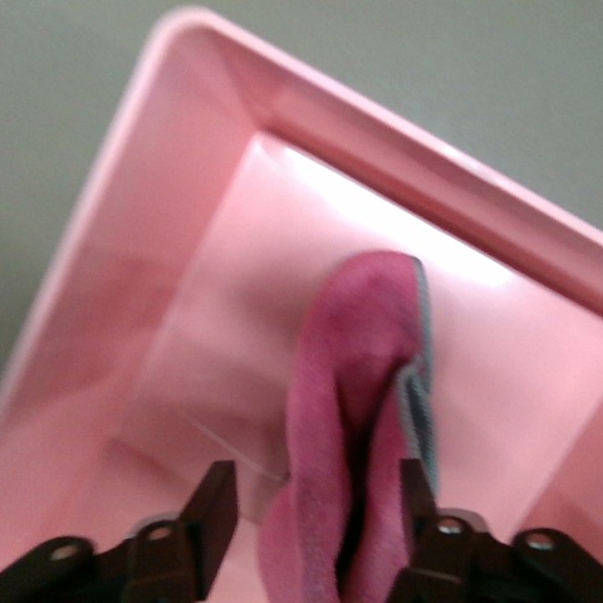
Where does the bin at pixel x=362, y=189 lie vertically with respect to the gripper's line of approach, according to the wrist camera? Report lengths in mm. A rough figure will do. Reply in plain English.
Estimate: 107 mm up.
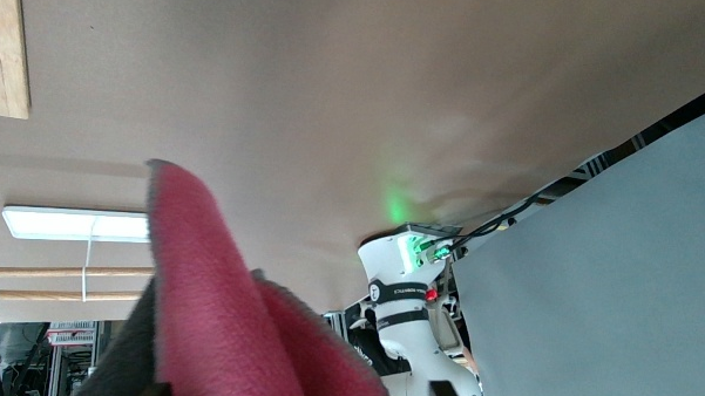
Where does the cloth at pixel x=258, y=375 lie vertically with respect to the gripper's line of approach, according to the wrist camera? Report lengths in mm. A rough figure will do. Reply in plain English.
Estimate: 11 mm up.
